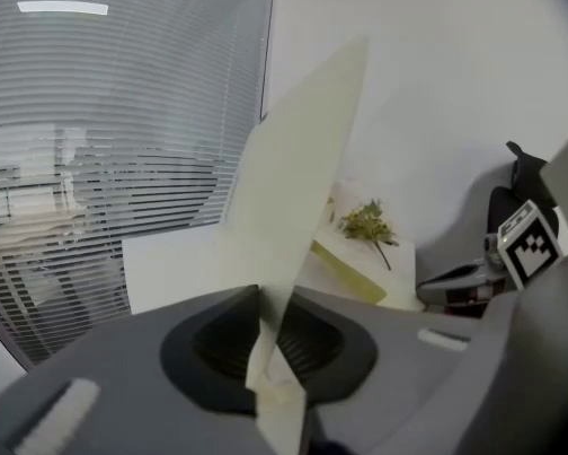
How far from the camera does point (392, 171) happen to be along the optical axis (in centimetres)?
60.3

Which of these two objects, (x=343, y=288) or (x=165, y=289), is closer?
(x=165, y=289)

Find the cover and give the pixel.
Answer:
(294, 177)

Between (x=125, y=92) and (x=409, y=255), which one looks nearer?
(x=125, y=92)

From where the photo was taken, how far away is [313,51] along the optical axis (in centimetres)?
61.0

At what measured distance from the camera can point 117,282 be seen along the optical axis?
375 mm

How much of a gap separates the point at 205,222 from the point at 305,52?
38.73 inches

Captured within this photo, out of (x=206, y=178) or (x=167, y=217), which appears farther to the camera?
(x=206, y=178)

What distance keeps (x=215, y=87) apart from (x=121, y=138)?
0.354 meters

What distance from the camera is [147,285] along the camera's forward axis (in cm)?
24.1

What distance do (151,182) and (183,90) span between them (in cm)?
30.3

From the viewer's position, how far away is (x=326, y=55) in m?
0.587

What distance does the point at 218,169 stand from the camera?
1.806 ft

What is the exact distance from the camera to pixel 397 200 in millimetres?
619

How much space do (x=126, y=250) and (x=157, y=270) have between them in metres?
0.135

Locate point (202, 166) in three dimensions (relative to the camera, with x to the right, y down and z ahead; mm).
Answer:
(-272, -202, 500)

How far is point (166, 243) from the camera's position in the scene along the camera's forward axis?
0.385m

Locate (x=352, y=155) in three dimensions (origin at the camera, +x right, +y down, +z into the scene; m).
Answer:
(0.302, -0.301, 0.680)
